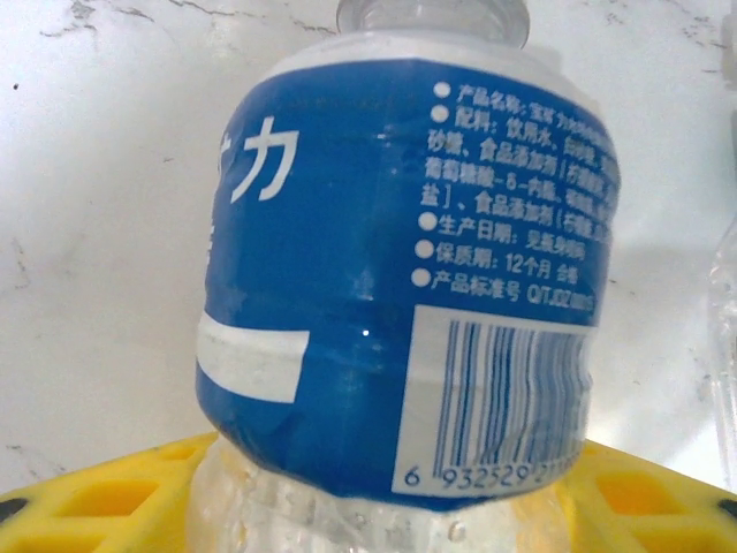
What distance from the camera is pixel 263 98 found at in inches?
2.55

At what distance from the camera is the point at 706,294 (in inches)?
4.42

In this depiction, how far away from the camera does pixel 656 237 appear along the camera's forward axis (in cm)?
11.3

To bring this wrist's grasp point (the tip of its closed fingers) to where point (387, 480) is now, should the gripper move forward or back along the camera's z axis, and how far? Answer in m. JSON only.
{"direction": "back", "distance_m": 0.040}

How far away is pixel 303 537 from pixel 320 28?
0.126m

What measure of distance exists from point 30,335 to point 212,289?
0.077 meters

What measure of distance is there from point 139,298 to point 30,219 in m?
0.035

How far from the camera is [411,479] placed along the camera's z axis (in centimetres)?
5.3

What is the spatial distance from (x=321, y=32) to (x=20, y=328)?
0.349 feet

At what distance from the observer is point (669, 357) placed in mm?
112

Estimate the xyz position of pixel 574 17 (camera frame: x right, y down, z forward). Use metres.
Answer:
(0.053, -0.067, 0.115)

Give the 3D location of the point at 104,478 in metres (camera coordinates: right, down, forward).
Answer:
(-0.042, 0.031, 0.071)

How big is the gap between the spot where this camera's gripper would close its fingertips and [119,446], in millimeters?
64

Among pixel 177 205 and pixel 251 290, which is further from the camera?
pixel 177 205

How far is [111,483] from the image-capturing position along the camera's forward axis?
71 mm

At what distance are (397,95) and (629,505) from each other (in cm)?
7.1

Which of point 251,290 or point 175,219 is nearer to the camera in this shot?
point 251,290

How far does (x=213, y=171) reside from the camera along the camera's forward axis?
0.113m

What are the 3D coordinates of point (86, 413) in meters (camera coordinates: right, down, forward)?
(-0.069, 0.033, 0.111)

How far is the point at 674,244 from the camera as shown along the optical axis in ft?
0.370

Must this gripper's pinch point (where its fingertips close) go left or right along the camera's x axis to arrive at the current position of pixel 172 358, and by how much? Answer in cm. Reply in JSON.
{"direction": "left", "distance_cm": 4.9}

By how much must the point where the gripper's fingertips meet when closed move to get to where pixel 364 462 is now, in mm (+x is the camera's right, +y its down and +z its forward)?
(-1, -15, -40)

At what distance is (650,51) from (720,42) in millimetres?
18

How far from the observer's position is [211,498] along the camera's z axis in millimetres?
82
